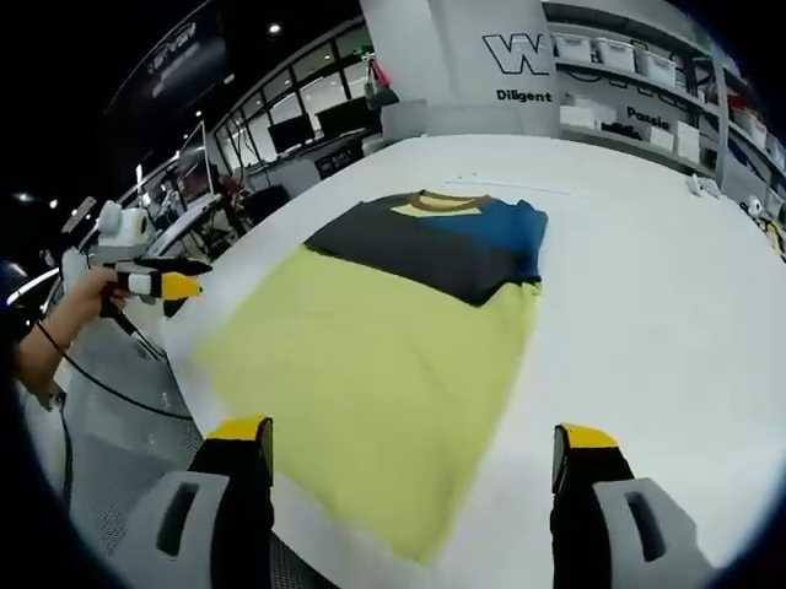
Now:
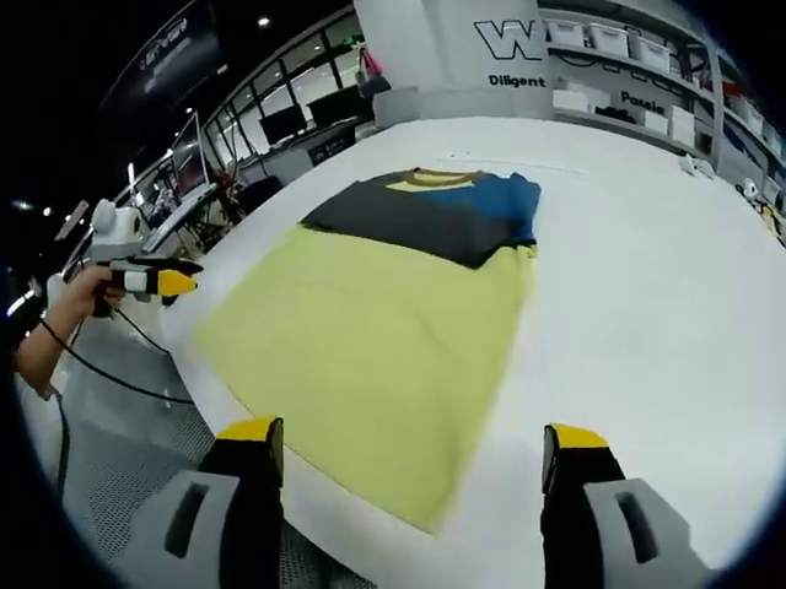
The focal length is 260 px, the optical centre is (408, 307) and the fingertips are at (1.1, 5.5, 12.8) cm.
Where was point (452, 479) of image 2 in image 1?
[445, 517]
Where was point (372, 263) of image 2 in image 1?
[375, 294]
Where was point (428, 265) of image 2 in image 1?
[430, 300]
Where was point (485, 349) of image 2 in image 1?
[485, 392]
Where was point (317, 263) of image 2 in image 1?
[320, 289]
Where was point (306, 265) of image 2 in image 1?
[309, 291]
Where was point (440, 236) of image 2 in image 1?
[444, 269]
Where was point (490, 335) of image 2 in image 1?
[490, 378]
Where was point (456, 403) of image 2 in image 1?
[453, 442]
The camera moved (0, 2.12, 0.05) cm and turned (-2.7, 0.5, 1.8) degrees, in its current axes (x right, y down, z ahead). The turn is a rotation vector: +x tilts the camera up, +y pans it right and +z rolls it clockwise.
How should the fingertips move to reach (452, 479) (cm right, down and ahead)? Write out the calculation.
In image 1: (445, 517)
Lens distortion: too large to triangulate
Depth by eye ≈ 12.2 cm
Right of the camera ≈ 2.5 cm
Down from the camera ≈ 9.8 cm
From the fingertips = (right, down, depth) - fingertips = (2.5, 9.8, 12.2) - (1.1, 5.5, 12.8) = (1.4, 4.3, -0.6) cm
Between the fingers? no
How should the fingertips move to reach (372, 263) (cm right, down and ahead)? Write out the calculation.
In image 1: (375, 294)
Lens distortion: small
Without the rotation = (375, 294) rotated by (2.7, -0.5, -1.8) degrees = (372, 283)
Shift in y = 283 - 263 = 20 px
Pixels from centre = 283 - 307 = -24 px
Depth = (focal length · move down - pixels from centre · move ahead) / shift = (260 · 2.12 - (-24) · 0.05) / 20 = (551.2 - (-1.2)) / 20 = 552.4 / 20 = 27.6 cm
Right of the camera = (x - centre x) · depth / focal length = (372 - 408) · 27.6 / 260 = -3.8 cm
Down from the camera = (y - centre y) · depth / focal length = (263 - 307) · 27.6 / 260 = -4.7 cm
From the fingertips = (right, down, depth) - fingertips = (-3.8, -4.7, 27.6) - (1.1, 5.5, 12.8) = (-4.9, -10.2, 14.8) cm
Between the fingers? no
